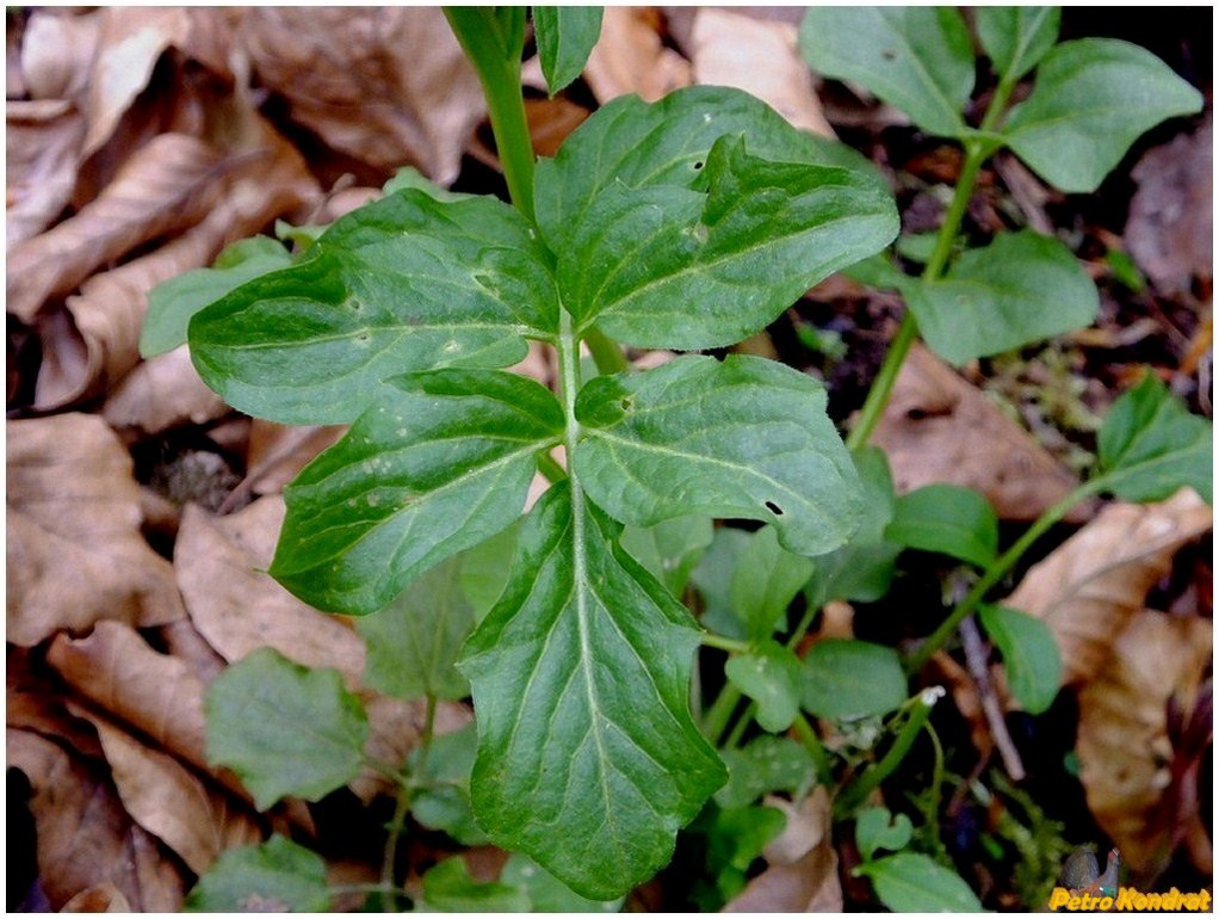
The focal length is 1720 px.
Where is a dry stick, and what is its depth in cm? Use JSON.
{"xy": [989, 698], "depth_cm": 27.6}
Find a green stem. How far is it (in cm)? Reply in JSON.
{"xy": [998, 574], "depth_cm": 26.0}
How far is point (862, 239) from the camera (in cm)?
19.2
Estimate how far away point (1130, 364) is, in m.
0.319
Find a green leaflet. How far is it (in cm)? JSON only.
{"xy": [585, 705], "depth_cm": 19.5}
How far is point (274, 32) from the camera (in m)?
0.299
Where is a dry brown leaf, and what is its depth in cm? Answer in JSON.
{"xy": [1140, 733], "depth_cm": 27.6}
